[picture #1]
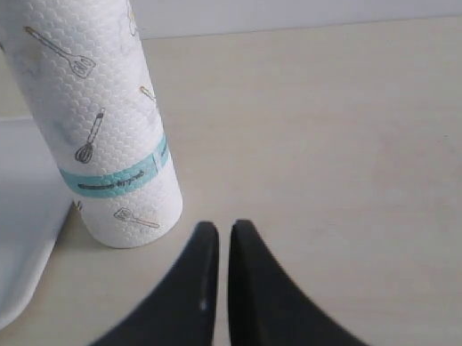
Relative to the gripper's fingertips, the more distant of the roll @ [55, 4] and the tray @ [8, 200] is the tray.
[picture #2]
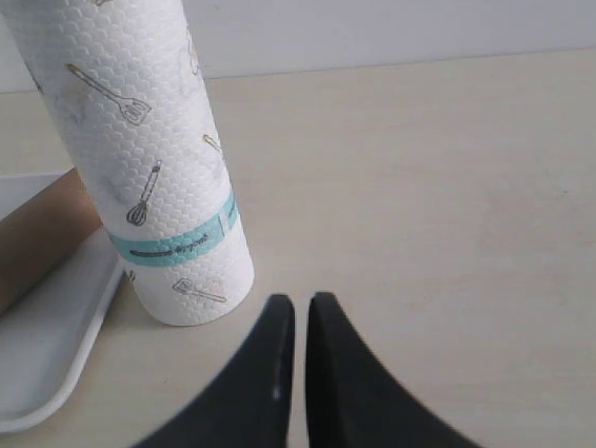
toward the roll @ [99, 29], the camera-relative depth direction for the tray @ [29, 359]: closer
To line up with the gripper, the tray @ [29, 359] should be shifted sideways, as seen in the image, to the right.
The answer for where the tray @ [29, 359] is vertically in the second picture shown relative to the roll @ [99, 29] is down.
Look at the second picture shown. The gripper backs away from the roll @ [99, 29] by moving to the right.
